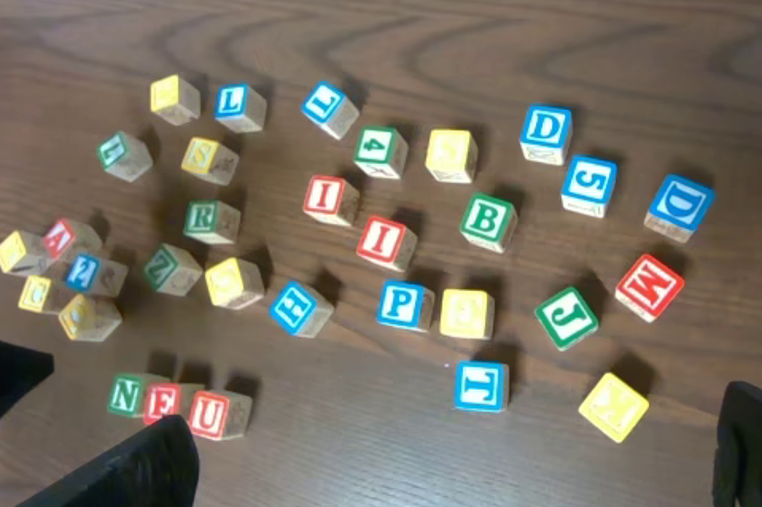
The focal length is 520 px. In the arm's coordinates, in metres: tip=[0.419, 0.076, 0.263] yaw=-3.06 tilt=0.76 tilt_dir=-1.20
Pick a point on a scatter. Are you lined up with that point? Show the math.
Scatter: pixel (479, 387)
Going straight down, the gripper lands at: (544, 421)
Offset right in the image ≈ -0.037 m
Offset up in the image ≈ 0.021 m
Image right, in the arm's axes = (cos(yaw), sin(yaw)) = (cos(-3.06), sin(-3.06)) = (-0.997, -0.082)
Image up, in the arm's axes = (-sin(yaw), cos(yaw)) = (0.082, -0.997)
Move = offset right × image right + offset up × image up = -0.037 × (-0.997, -0.082) + 0.021 × (0.082, -0.997) = (0.039, -0.018) m
New position = tip + move = (0.419, 0.076) + (0.039, -0.018) = (0.458, 0.058) m
Distance to move = √(0.039² + (-0.018)²) = 0.043 m
Lined up (within 0.02 m)? 0.043 ≥ 0.02, so no
